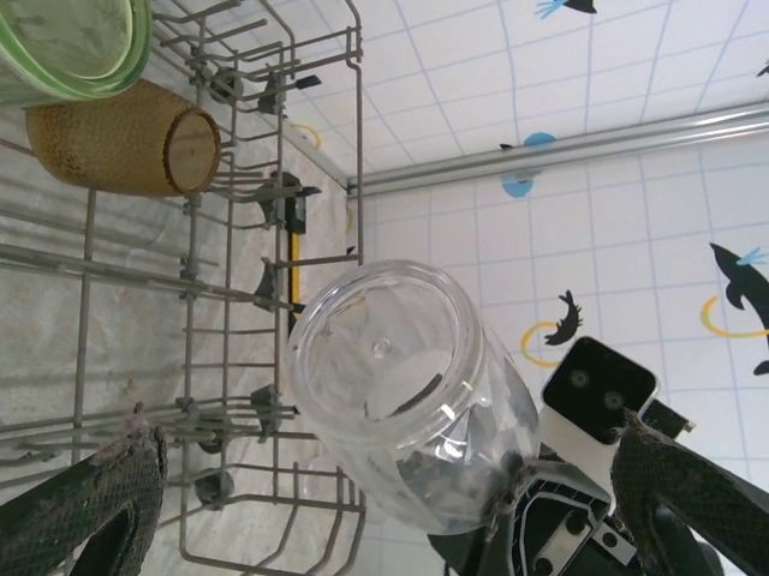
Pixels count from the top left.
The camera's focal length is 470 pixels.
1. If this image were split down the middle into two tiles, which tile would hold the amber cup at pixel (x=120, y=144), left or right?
Left
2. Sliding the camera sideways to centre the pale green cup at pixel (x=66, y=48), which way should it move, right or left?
Left
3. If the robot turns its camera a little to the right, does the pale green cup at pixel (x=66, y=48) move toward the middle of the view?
No
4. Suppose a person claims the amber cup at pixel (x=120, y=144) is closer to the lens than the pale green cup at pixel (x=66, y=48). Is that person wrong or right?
Wrong
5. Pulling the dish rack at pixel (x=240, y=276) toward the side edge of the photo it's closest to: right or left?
Left
